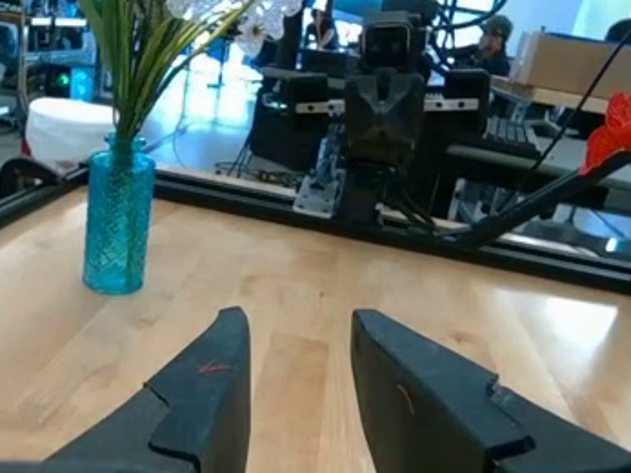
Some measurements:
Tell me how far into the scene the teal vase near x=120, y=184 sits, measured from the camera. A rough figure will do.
19in

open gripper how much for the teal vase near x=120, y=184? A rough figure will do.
2in

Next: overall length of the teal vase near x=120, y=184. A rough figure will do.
5in

